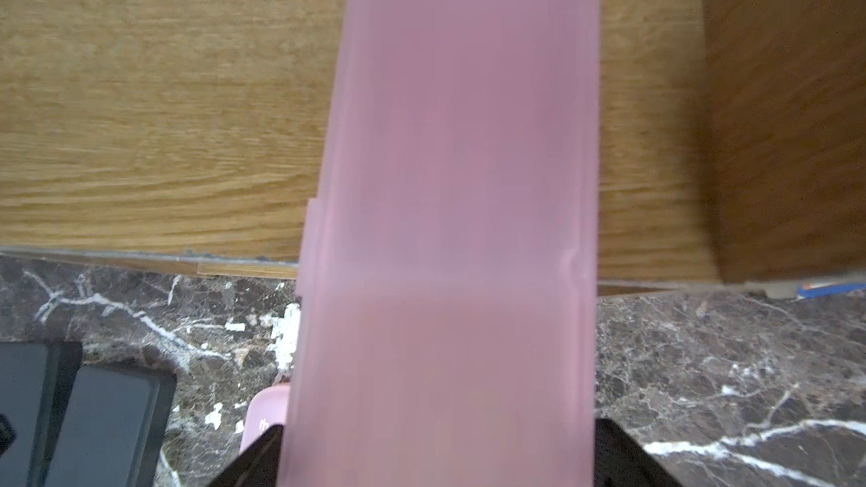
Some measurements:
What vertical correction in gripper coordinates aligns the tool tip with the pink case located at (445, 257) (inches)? Move the gripper 1.8 inches up.
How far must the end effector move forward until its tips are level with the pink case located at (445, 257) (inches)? Around 0.6 inches forward.
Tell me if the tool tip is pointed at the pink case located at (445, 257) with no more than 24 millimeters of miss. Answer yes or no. No.
